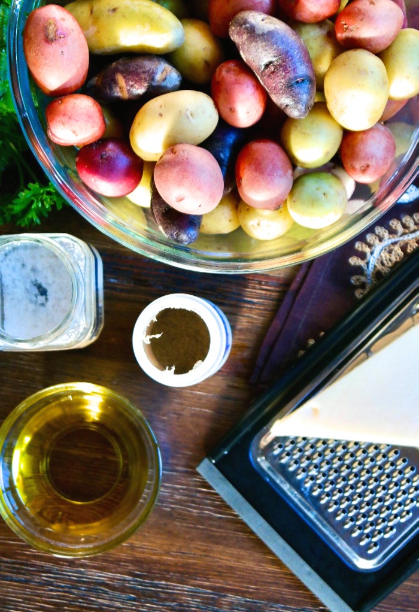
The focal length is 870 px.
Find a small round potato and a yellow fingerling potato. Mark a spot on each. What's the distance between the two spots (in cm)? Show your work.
Small round potato: pixel (55, 51), depth ≈ 47.0 cm
Yellow fingerling potato: pixel (172, 122), depth ≈ 48.3 cm
Offset in the image plane ≈ 7.2 cm
Depth offset = 48.3 − 47.0 = 1.3 cm
Straight-line distance = √(offset in the image plane² + depth offset²) = √(7.2² + 1.3²) = 7.3 cm
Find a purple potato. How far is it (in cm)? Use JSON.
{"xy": [276, 60], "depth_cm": 47.6}
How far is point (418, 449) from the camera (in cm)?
57.0
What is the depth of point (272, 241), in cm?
55.1
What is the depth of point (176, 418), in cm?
61.6
